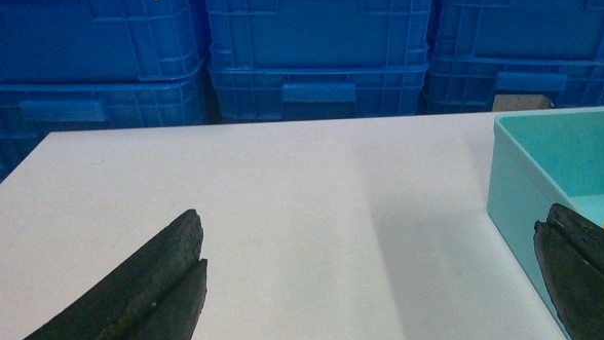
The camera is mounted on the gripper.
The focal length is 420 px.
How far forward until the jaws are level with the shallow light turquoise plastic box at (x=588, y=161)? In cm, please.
Roughly 24.8 cm
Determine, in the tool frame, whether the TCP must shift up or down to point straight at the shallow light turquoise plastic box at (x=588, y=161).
Down
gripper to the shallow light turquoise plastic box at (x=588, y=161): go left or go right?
Right
